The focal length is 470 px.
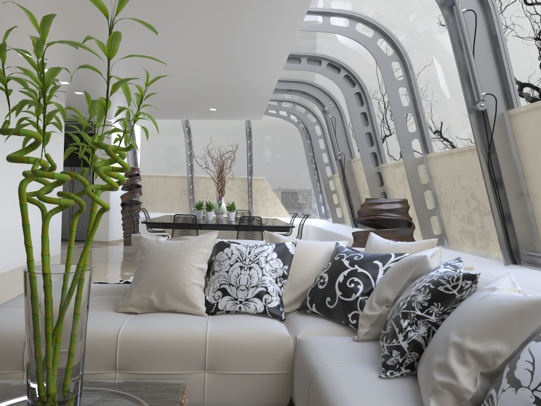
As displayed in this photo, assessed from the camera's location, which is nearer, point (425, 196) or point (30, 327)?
point (30, 327)

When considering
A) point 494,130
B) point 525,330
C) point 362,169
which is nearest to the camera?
point 525,330

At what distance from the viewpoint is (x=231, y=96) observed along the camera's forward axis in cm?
793

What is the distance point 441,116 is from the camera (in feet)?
15.6

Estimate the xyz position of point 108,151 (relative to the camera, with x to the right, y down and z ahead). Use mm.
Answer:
(-468, -147, 1355)

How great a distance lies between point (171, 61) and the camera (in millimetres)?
5966

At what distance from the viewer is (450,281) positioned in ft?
6.09

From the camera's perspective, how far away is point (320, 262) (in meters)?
3.07

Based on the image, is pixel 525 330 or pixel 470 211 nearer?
pixel 525 330

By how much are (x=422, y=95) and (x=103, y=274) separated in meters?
4.99

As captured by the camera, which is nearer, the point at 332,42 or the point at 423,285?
the point at 423,285

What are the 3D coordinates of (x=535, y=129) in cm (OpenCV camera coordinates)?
(188, -52, 333)

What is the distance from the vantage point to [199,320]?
2.66 metres

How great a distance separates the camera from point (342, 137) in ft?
26.9

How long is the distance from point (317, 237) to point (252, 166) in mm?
2741

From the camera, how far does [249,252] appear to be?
116 inches

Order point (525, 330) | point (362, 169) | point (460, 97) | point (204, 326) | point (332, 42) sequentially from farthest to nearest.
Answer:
point (362, 169) → point (332, 42) → point (460, 97) → point (204, 326) → point (525, 330)

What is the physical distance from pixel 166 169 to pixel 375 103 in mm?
7074

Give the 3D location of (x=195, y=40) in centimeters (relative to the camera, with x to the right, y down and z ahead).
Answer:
(-83, -179, 515)

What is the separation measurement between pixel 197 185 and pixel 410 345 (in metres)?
10.6

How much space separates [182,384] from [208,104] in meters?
7.33

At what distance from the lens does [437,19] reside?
4.28 meters

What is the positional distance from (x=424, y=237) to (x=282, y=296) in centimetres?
281
